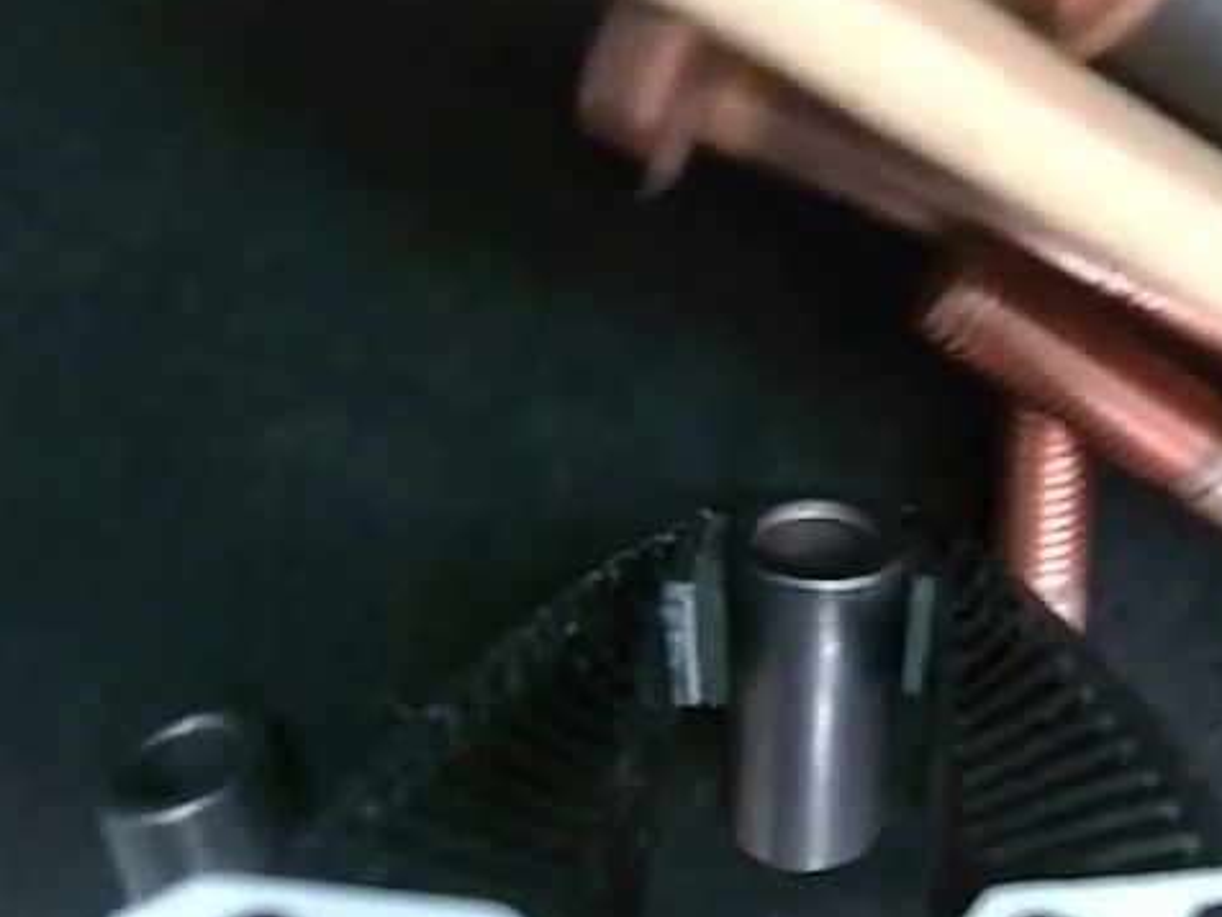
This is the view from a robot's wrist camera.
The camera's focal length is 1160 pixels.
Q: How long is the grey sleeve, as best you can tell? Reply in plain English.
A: At its longest, the grey sleeve measures roughly 3.8 centimetres.
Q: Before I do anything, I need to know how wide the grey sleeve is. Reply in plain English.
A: Side to side, the width of the grey sleeve is about 1.7 centimetres.
